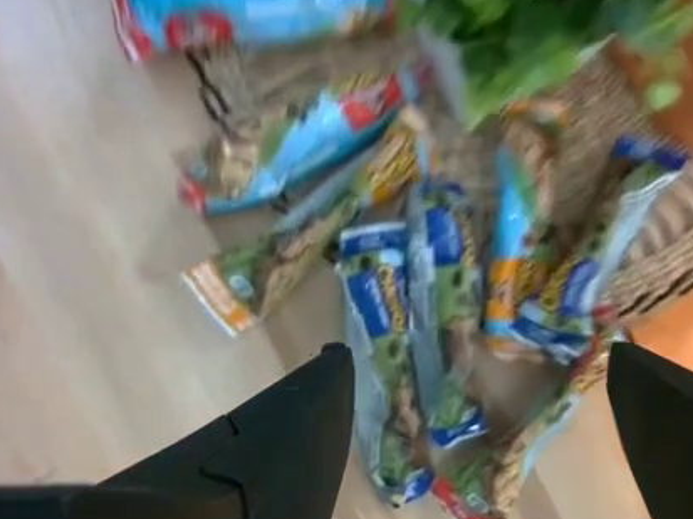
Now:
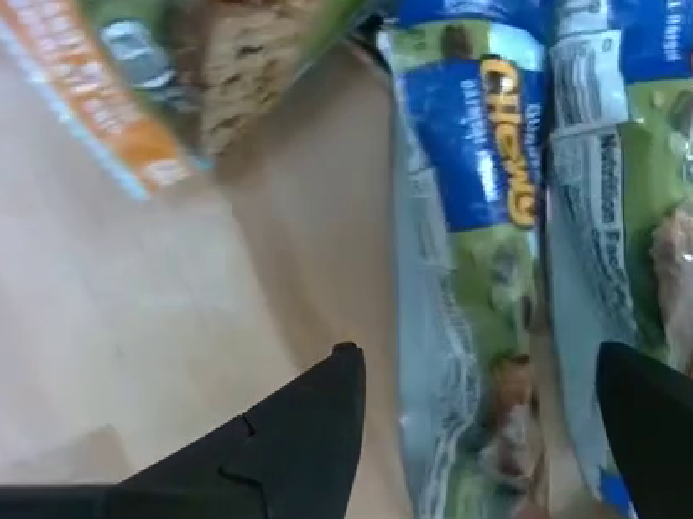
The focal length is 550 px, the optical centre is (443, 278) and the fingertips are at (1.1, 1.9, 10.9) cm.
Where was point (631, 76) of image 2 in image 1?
[437, 264]
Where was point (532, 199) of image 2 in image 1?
[403, 320]
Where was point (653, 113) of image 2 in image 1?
[445, 279]
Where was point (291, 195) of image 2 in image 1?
[294, 324]
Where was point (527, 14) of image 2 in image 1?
[395, 243]
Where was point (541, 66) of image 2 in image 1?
[402, 263]
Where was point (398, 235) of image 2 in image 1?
[348, 340]
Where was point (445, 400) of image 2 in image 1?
[375, 410]
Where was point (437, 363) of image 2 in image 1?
[370, 395]
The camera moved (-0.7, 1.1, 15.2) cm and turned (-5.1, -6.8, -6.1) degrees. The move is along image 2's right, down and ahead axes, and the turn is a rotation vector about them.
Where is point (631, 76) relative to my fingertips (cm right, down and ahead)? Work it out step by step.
In image 1: (437, 264)
Lens distortion: small
Without the rotation = (437, 264) rotated by (5.1, 6.8, 6.1) degrees = (507, 218)
Shift in y = 218 - 76 = 142 px
Pixels from centre = 218 - 278 = -60 px
Depth = (focal length * move down - pixels from centre * move ahead) / shift = (550 * 1.1 - (-60) * 15.2) / 142 = (605 - (-912)) / 142 = 1517 / 142 = 10.7 cm
Right of the camera = (x - centre x) * depth / focal length = (631 - 443) * 10.7 / 550 = 3.7 cm
Down from the camera = (y - centre y) * depth / focal length = (76 - 278) * 10.7 / 550 = -3.9 cm
From the fingertips = (right, down, depth) - fingertips = (3.7, -3.9, 10.7) - (1.1, 1.9, 10.9) = (2.6, -5.8, -0.2) cm
Is that point where the fingertips would close? no
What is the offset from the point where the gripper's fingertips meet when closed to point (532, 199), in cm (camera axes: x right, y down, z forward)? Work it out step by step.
In image 1: (403, 320)
Lens distortion: small
Without the rotation = (403, 320) rotated by (5.1, 6.8, 6.1) degrees = (467, 270)
Shift in y = 270 - 199 = 71 px
Pixels from centre = 270 - 278 = -8 px
Depth = (focal length * move down - pixels from centre * move ahead) / shift = (550 * 1.1 - (-8) * 15.2) / 71 = (605 - (-121.6)) / 71 = 726.6 / 71 = 10.2 cm
Right of the camera = (x - centre x) * depth / focal length = (532 - 443) * 10.2 / 550 = 1.7 cm
Down from the camera = (y - centre y) * depth / focal length = (199 - 278) * 10.2 / 550 = -1.5 cm
From the fingertips = (right, down, depth) - fingertips = (1.7, -1.5, 10.2) - (1.1, 1.9, 10.9) = (0.6, -3.4, -0.7) cm
Is that point where the fingertips would close? no
